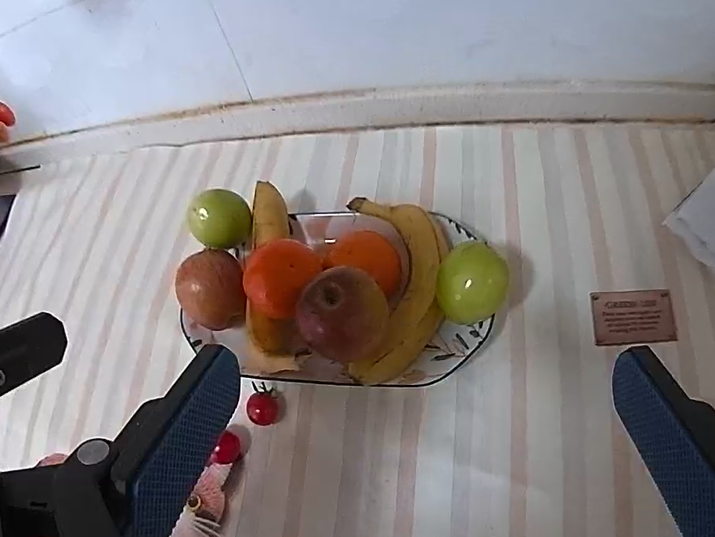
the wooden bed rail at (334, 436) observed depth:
Not in this picture.
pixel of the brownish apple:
(209, 288)
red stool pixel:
Not in this picture.
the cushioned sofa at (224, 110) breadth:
No cushioned sofa in view.
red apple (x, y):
(342, 313)
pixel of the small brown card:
(633, 316)
